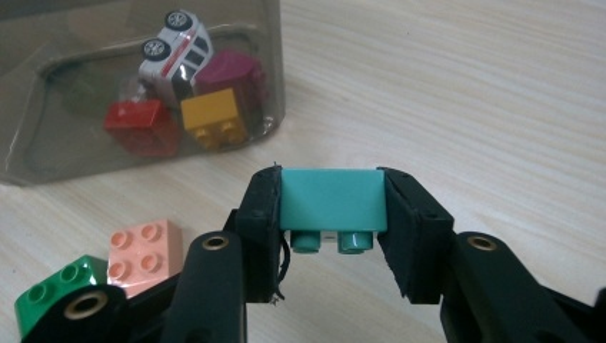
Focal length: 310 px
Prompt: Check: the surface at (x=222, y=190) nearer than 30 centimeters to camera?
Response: Yes

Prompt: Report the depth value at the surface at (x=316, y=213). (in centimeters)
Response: 8.9

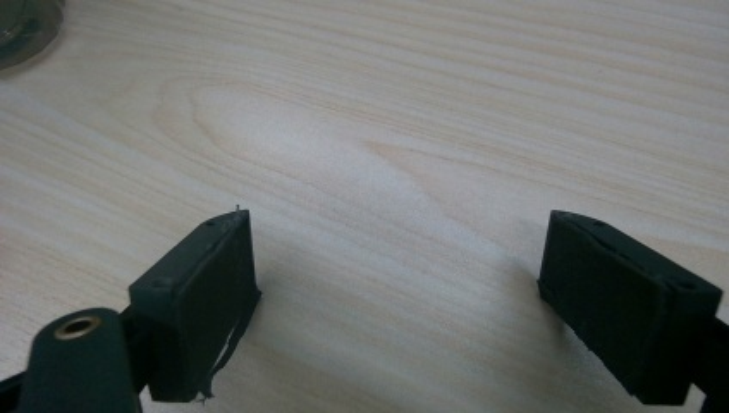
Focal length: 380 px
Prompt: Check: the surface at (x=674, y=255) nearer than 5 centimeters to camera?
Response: No

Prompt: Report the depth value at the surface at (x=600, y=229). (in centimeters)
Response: 7.5

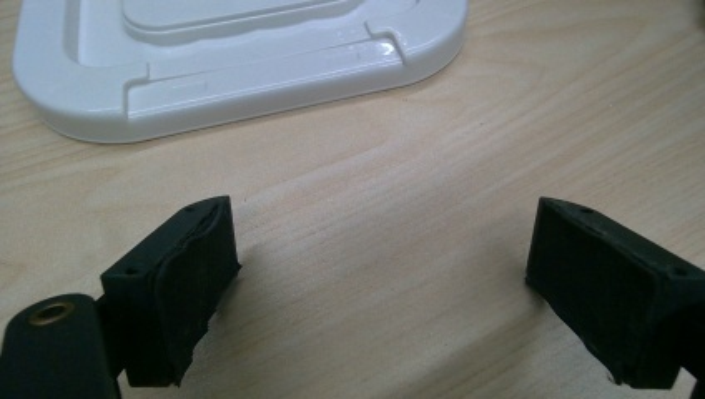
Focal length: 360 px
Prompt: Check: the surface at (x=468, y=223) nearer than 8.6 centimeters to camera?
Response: No

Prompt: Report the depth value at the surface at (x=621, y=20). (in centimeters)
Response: 15.3

